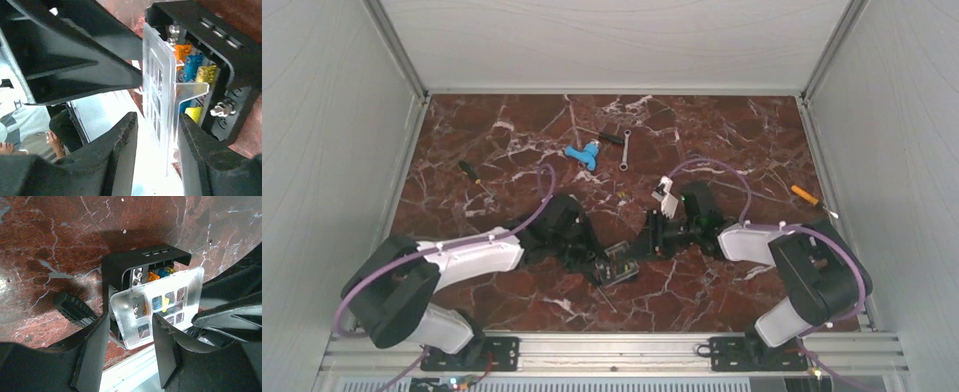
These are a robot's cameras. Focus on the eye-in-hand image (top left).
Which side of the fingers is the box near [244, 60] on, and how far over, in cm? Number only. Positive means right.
+5.0
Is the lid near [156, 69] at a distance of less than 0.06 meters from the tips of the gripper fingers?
yep
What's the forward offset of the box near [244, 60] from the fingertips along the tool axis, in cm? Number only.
1.0
